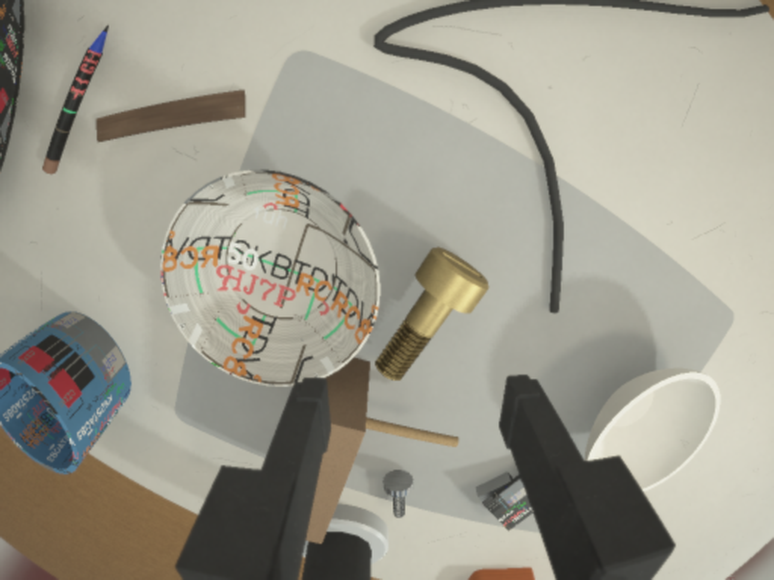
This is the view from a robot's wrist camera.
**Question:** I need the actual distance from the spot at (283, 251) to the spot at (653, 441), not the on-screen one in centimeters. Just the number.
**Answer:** 32.2

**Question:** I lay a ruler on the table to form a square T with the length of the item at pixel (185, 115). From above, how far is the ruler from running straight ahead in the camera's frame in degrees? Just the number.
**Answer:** 0

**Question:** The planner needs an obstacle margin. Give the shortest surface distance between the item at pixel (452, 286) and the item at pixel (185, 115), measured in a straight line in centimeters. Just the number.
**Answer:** 12.8

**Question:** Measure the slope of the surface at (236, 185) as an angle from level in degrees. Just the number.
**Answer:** 60

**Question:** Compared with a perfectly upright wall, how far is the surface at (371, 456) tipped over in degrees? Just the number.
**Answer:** 90

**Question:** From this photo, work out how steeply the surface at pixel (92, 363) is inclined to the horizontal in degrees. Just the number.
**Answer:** 88

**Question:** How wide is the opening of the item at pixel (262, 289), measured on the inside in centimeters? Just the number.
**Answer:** 11.5

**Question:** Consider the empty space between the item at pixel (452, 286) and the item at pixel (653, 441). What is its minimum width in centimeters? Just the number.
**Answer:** 12.0

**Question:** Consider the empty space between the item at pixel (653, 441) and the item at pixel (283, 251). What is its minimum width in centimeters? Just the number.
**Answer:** 16.4

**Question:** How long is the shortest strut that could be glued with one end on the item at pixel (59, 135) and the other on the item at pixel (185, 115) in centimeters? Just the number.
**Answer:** 1.9

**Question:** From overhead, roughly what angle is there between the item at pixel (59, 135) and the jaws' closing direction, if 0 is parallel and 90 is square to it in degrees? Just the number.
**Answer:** 54

